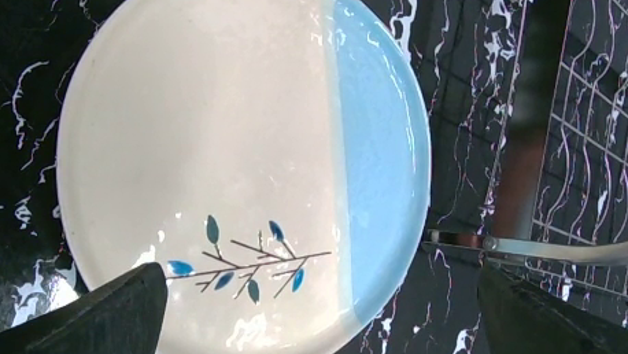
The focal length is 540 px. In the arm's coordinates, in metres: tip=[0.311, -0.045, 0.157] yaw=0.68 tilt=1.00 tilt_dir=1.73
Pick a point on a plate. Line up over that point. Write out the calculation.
Plate: at (244, 133)
Where the gripper would land: (167, 236)
Offset right in the picture: about 0.038 m
Offset up in the picture: about 0.048 m
Picture right, in the arm's axes = (cos(yaw), sin(yaw)) = (cos(0.68), sin(0.68)) = (0.778, 0.629)
Picture up, in the arm's axes = (-sin(yaw), cos(yaw)) = (-0.629, 0.778)
Move = offset right * picture right + offset up * picture up = 0.038 * (0.778, 0.629) + 0.048 * (-0.629, 0.778) = (-0.001, 0.061) m
Goal = tip + move = (0.311, -0.045) + (-0.001, 0.061) = (0.310, 0.016) m
Distance to move = sqrt((-0.001)^2 + 0.061^2) = 0.061 m
Lined up before the move (within 0.02 m)? 0.061 >= 0.02, so no
